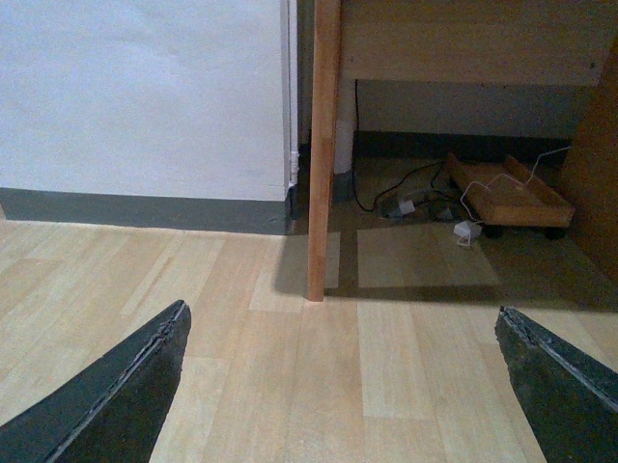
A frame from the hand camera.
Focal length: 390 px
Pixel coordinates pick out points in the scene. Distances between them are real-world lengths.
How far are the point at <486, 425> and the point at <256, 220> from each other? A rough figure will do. 66 cm.
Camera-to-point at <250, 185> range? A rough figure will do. 91 cm.
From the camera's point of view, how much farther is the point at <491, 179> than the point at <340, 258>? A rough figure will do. 28 cm.
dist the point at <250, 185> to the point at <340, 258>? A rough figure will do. 31 cm.
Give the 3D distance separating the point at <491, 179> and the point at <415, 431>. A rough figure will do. 99 cm.
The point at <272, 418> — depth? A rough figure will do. 64 cm.
